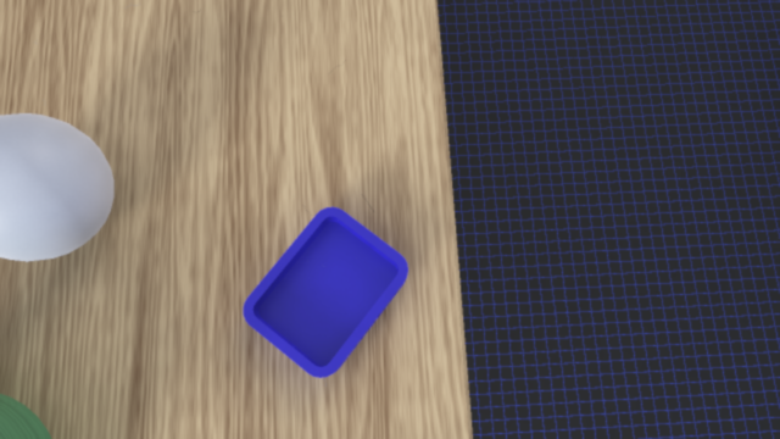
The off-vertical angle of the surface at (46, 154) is 50 degrees.
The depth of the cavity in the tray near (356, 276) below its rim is 0.012 meters.
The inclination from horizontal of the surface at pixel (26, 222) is 50 degrees.
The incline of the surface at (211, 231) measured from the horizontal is 0 degrees.
